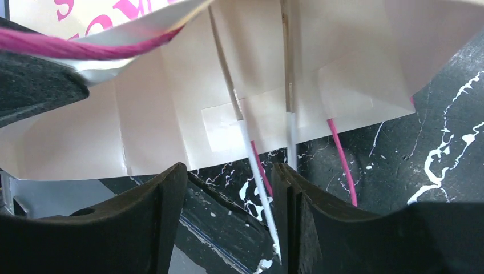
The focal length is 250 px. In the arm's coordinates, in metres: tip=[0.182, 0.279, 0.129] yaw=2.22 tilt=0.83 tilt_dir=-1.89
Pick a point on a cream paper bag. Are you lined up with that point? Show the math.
Cream paper bag: pixel (350, 76)
Going straight down, the gripper lands at: (292, 134)
Offset right in the image ~ 0.049 m
Offset up in the image ~ 0.056 m
Image right, in the arm's axes = (cos(yaw), sin(yaw)) = (cos(2.22), sin(2.22)) = (-0.605, 0.797)
Image up, in the arm's axes = (-sin(yaw), cos(yaw)) = (-0.797, -0.605)
Move = offset right * image right + offset up * image up = 0.049 * (-0.605, 0.797) + 0.056 * (-0.797, -0.605) = (-0.074, 0.005) m
Goal = tip + move = (0.182, 0.279) + (-0.074, 0.005) = (0.108, 0.284) m
Length of the move = sqrt((-0.074)**2 + 0.005**2) = 0.074 m
Lined up (within 0.02 m)? 0.074 >= 0.02, so no
